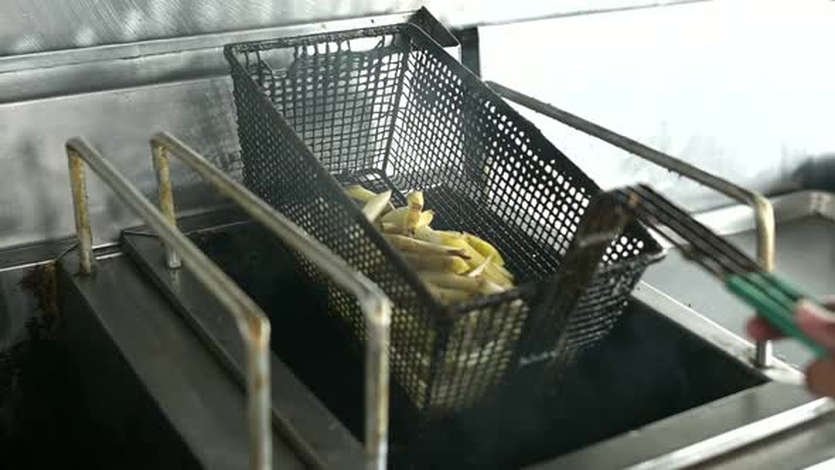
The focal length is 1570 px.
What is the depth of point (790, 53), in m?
1.614
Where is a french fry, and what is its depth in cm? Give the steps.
Location: (422, 247)
Endpoints: (382, 235), (464, 255)
Apparent size = √((464 − 382)² + (255 − 235)²) = 84 px
Real size ≈ 6.3 cm
Depth = focal length × real size / apparent size = 1570 × 6.3 / 84 = 117.8 cm
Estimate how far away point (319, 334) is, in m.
1.258
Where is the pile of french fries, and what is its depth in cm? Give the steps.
Location: (436, 248)
Endpoints: (347, 187), (500, 292)
Apparent size = √((500 − 347)² + (292 − 187)²) = 186 px
Real size ≈ 13.7 cm
Depth = focal length × real size / apparent size = 1570 × 13.7 / 186 = 115.6 cm
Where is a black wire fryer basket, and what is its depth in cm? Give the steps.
Location: (459, 177)
Endpoints: (259, 41), (582, 347)
Apparent size = √((582 − 259)² + (347 − 41)²) = 445 px
Real size ≈ 34.9 cm
Depth = focal length × real size / apparent size = 1570 × 34.9 / 445 = 123.1 cm
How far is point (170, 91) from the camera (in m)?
1.302
